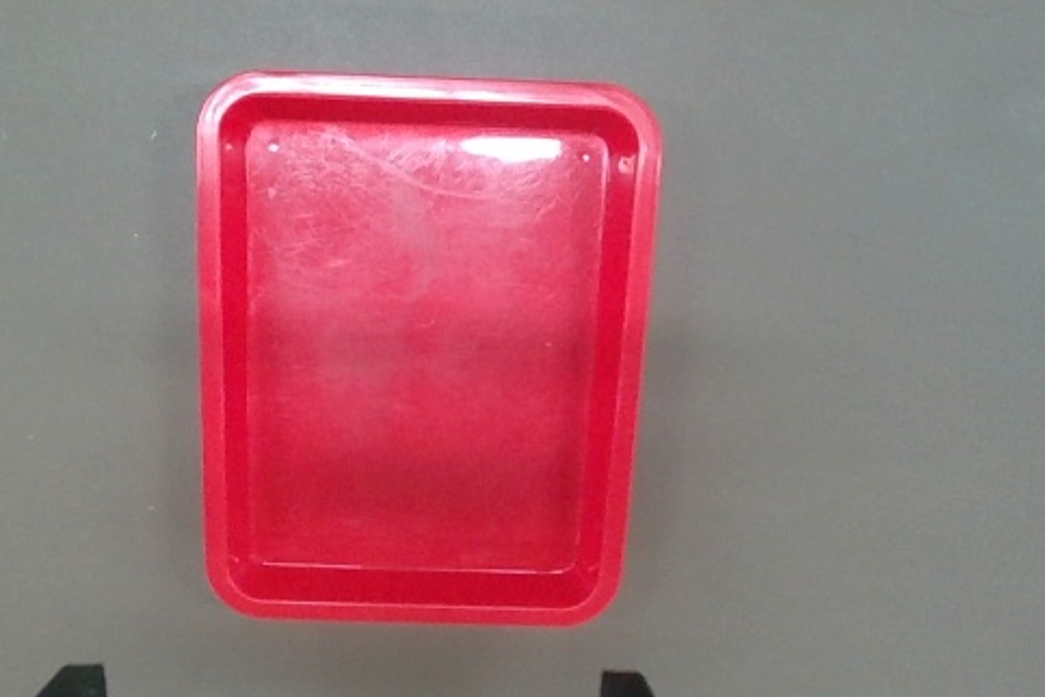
Does a 10 cm opening suffice to grasp the red tray at (427, 245) across its width? (Y/N)
N.

Work out how far the red tray at (427, 245) is from the camera's viewpoint. Reply in plain English.
Looks like 51.2 cm.

